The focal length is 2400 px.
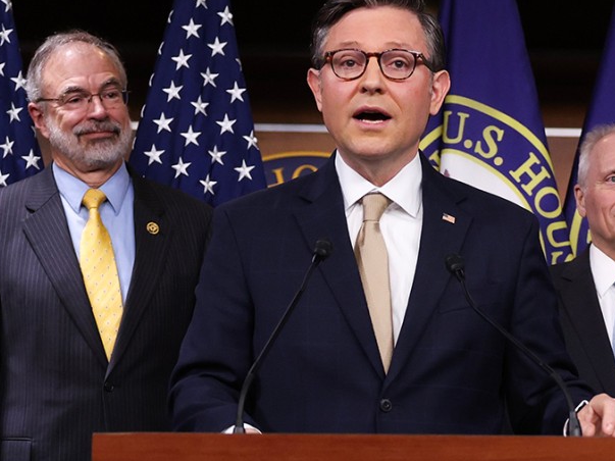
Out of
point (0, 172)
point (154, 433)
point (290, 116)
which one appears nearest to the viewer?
point (154, 433)

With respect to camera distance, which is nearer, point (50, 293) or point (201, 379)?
point (201, 379)

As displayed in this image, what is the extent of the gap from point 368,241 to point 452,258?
1.24 ft

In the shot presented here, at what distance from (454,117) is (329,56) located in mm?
3486

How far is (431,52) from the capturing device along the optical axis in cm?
477

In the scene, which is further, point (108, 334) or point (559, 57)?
point (559, 57)

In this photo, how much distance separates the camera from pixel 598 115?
818cm

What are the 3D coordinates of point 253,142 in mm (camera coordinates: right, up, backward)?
(-178, 291, -7915)

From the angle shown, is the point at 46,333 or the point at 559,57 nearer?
the point at 46,333

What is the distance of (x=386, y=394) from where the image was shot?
4.18 m

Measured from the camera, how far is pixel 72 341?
6.18 meters

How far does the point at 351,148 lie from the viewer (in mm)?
4522

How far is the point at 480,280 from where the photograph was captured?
4.40m

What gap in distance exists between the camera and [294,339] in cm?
431

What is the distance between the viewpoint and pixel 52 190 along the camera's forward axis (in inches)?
260

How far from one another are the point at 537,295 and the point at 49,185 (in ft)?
8.08

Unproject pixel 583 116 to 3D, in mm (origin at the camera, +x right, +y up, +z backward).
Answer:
(1082, 445, -9395)

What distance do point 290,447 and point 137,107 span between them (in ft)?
20.4

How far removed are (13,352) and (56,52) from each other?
1.10m

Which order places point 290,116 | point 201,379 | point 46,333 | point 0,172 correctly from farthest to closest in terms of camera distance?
point 290,116 > point 0,172 > point 46,333 > point 201,379

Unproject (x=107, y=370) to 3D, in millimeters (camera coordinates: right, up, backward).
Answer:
(-512, -359, -6155)

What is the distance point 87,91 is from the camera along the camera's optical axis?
22.5ft

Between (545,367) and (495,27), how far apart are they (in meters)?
4.53
